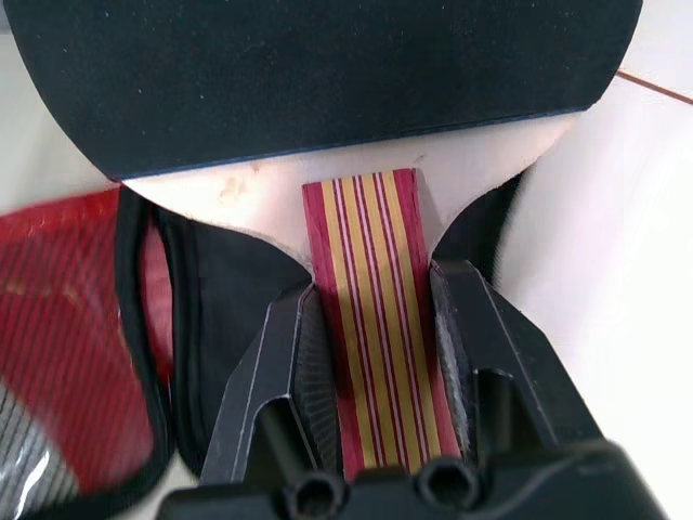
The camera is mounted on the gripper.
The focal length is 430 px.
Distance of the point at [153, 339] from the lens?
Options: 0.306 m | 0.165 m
0.165 m
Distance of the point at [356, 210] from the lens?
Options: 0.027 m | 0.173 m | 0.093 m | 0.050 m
0.093 m
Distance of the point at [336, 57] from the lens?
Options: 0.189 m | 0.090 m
0.090 m
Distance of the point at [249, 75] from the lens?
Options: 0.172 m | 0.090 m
0.090 m
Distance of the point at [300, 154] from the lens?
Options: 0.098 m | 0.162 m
0.098 m
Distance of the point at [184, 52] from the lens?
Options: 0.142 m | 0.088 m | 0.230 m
0.088 m
